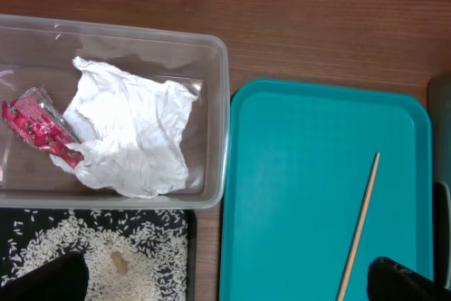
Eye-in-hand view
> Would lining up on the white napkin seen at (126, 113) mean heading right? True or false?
False.
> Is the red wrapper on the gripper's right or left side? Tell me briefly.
Hmm, left.
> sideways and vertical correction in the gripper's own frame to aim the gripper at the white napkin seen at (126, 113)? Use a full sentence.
Move the gripper 0.132 m to the left and 0.035 m down.
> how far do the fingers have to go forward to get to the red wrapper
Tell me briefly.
Still 0.261 m.
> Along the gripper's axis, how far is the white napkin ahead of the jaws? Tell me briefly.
About 0.292 m.
